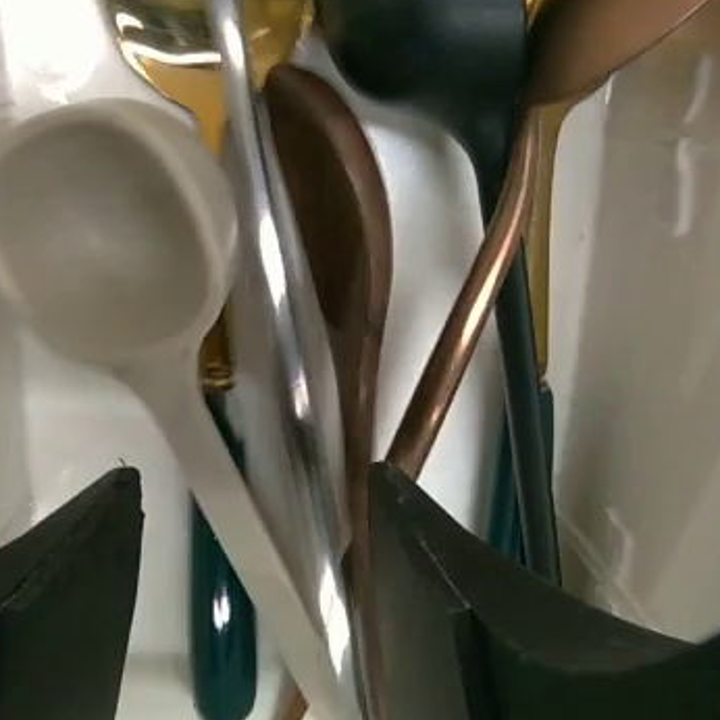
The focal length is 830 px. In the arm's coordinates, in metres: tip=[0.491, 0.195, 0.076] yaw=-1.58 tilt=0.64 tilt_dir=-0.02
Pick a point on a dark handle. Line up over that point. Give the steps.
Dark handle: pixel (221, 608)
Where the gripper would land: (257, 447)
Offset right in the image ≈ -0.010 m
Offset up in the image ≈ -0.041 m
Image right, in the arm's axes = (cos(yaw), sin(yaw)) = (cos(-1.58), sin(-1.58)) = (-0.009, -1.000)
Image up, in the arm's axes = (-sin(yaw), cos(yaw)) = (1.000, -0.009)
Move = offset right * image right + offset up * image up = -0.010 * (-0.009, -1.000) + (-0.041) * (1.000, -0.009) = (-0.041, 0.010) m
Target = tip + move = (0.491, 0.195) + (-0.041, 0.010) = (0.450, 0.205) m
Length of the move = sqrt((-0.041)^2 + 0.010^2) = 0.042 m
Lined up before the move (within 0.02 m)? 0.042 >= 0.02, so no
